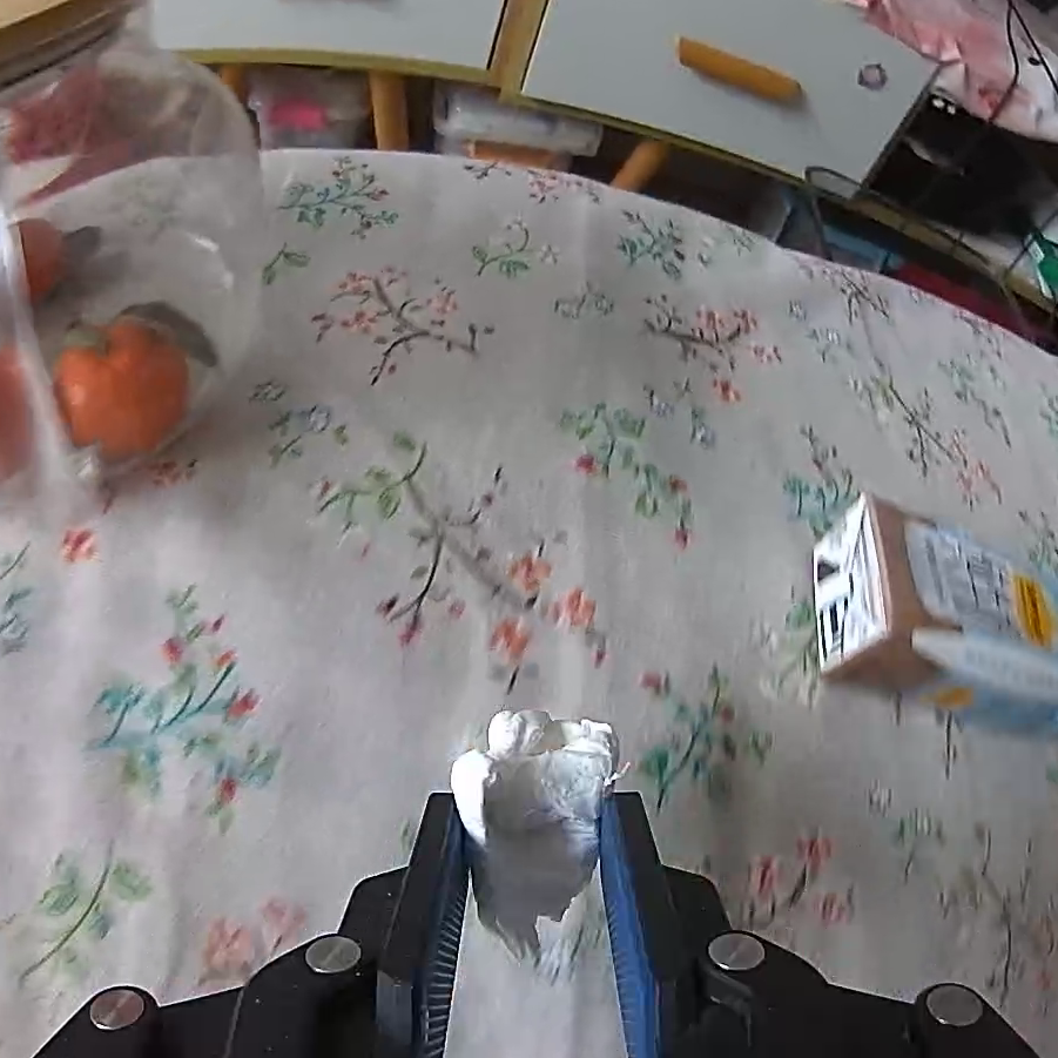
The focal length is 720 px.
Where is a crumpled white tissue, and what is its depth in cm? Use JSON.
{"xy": [538, 822], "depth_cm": 12.1}
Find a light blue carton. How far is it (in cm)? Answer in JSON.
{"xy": [961, 622], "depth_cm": 17.9}
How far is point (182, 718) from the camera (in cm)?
15.0
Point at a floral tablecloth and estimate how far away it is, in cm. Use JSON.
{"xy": [444, 546], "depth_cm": 18.4}
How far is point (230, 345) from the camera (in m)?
0.182
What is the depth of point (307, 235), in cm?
21.9
